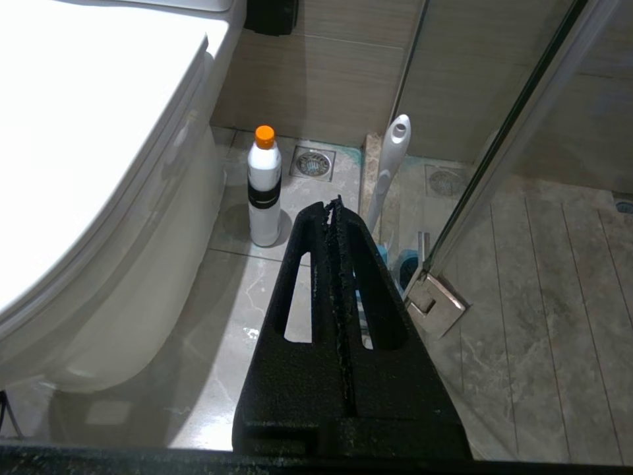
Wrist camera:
Report the depth value at the cleaner bottle at (264,187). I need it in centimeters. Roughly is fine.
=> Around 74 cm
What distance separates the cleaner bottle at (264,187) from the spot at pixel (555,53)? I need it in centimeters. Roughly is fine.
=> Around 51 cm
What is the distance between the camera and the spot at pixel (80,141)? I need it in centimeters. Roughly is fine.
=> Around 40 cm
In this picture, how far from the camera is the spot at pixel (108,425)? I need it in centimeters. Roughly is fine.
=> Around 66 cm
Estimate the distance between the camera and the spot at pixel (555,53). I need it in centimeters. Roughly is fine.
=> Around 29 cm
Please determine how far apart the spot at pixel (158,193) and the spot at pixel (275,175) are. I need it in centimeters. Roughly is fine.
=> Around 28 cm
depth from camera for the spot at pixel (275,175)
I need it in centimeters. Roughly is fine.
=> Around 73 cm
Which is further into the scene, the spot at pixel (99,136) or the spot at pixel (220,401)?
=> The spot at pixel (220,401)
